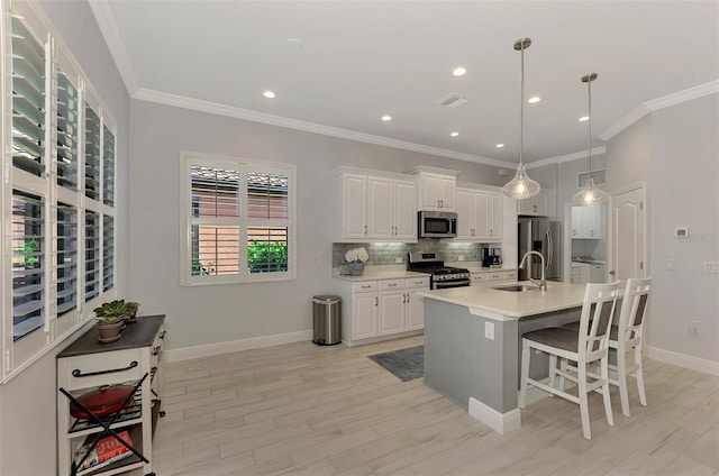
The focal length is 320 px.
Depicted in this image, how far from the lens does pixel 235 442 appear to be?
87.5 inches

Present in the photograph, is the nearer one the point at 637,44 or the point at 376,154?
the point at 637,44

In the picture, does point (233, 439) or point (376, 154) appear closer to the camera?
point (233, 439)

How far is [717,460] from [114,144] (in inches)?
192

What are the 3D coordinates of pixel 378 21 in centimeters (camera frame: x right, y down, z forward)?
(14, -158, 235)

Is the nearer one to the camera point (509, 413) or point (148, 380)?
point (148, 380)

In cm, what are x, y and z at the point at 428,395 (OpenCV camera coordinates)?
(62, 141, 288)

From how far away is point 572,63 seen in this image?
2867 mm

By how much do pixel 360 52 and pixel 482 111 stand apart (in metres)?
1.97

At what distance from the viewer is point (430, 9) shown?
2.22m

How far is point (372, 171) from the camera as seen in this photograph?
4.57 meters

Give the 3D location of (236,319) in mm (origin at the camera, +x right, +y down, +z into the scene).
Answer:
(-1529, 1012, 3998)

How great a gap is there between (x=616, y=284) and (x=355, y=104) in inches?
121

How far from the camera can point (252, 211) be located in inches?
162

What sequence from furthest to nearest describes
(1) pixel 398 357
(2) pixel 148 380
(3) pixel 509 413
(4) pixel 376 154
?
(4) pixel 376 154, (1) pixel 398 357, (3) pixel 509 413, (2) pixel 148 380

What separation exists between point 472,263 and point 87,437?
5.70 metres

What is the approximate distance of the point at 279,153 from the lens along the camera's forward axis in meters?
4.28

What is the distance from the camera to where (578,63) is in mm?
2867

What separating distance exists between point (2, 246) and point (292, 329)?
347 cm

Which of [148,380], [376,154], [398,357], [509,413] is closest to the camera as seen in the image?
[148,380]

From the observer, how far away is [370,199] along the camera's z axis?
4570 mm

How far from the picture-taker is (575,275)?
652cm

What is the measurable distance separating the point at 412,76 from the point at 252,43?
149 centimetres
